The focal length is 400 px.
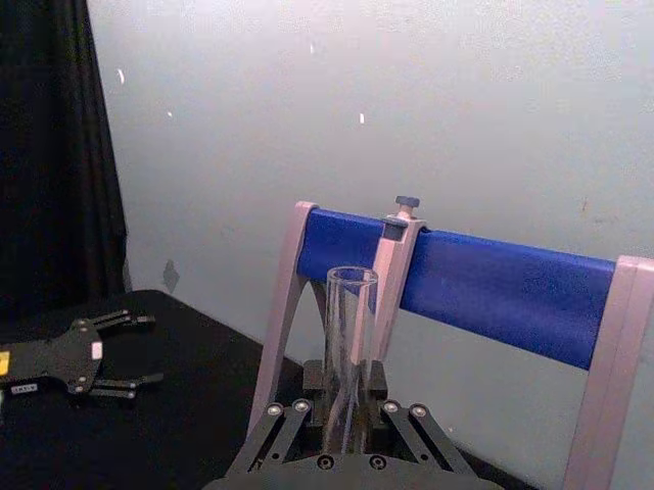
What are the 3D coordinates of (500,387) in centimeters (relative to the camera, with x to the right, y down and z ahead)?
(18.4, 14.9, 42.0)

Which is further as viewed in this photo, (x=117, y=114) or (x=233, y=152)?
(x=117, y=114)

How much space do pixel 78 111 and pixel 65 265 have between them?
1.166 feet

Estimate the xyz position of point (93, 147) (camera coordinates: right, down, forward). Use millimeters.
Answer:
(-519, -220, 898)

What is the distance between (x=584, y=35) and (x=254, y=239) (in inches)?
19.24

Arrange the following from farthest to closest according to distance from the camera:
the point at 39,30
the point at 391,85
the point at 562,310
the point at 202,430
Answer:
the point at 39,30
the point at 202,430
the point at 391,85
the point at 562,310

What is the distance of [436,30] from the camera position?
1.300 feet

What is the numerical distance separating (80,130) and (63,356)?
0.690m

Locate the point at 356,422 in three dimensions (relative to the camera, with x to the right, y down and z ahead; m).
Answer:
(0.011, 0.061, 0.139)

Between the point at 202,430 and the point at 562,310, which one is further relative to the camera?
the point at 202,430

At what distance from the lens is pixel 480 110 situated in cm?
38.3

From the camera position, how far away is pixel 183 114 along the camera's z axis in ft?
2.356

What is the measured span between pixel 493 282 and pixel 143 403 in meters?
0.460

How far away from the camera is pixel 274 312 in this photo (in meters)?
0.416

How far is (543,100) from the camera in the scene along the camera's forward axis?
34.7 cm

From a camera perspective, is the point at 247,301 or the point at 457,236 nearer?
the point at 457,236

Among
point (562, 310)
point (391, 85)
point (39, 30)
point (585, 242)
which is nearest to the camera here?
point (562, 310)

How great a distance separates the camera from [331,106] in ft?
1.641

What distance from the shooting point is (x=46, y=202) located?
889mm

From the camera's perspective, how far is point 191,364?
2.005 ft

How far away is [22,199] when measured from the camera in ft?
2.808

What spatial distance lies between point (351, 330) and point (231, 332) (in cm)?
62.6

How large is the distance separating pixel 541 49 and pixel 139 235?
2.822 feet
